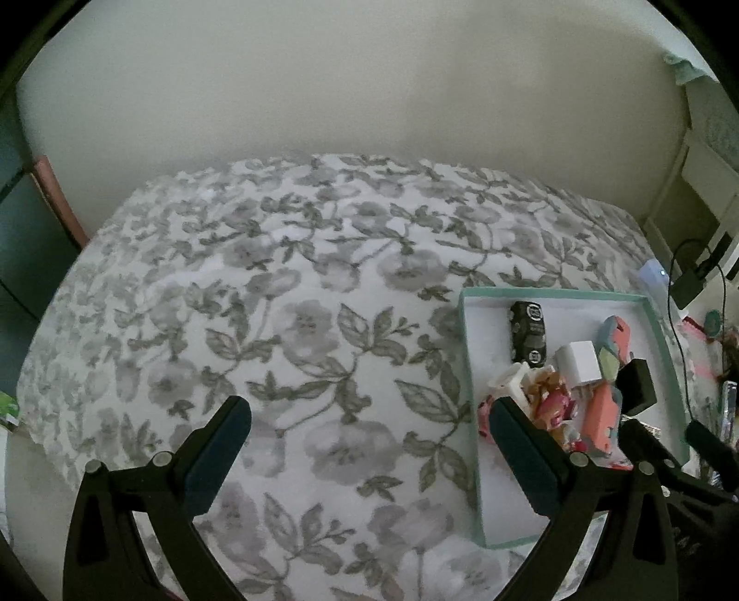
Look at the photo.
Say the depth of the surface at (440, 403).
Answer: 23.3 cm
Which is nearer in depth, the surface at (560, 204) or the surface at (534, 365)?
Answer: The surface at (534, 365)
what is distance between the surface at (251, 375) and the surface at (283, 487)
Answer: 11.0 cm
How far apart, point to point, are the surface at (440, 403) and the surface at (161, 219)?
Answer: 57.4 cm
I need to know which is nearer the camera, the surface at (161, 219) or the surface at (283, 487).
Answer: The surface at (283, 487)
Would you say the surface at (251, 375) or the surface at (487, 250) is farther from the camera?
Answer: The surface at (487, 250)
